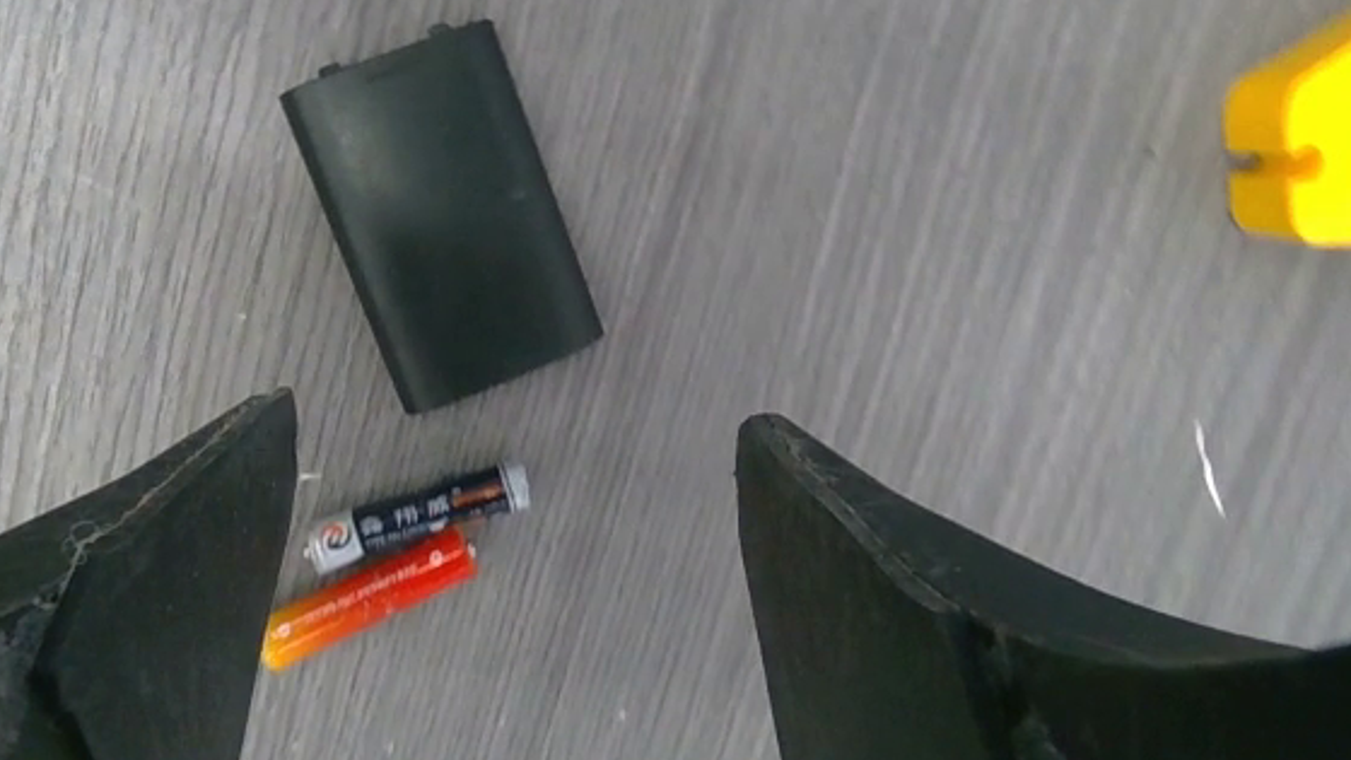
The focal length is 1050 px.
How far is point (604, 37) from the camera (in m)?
0.191
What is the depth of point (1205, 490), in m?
0.241
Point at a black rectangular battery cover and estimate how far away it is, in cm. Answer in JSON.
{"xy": [408, 121], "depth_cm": 17.9}
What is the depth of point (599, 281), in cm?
20.0
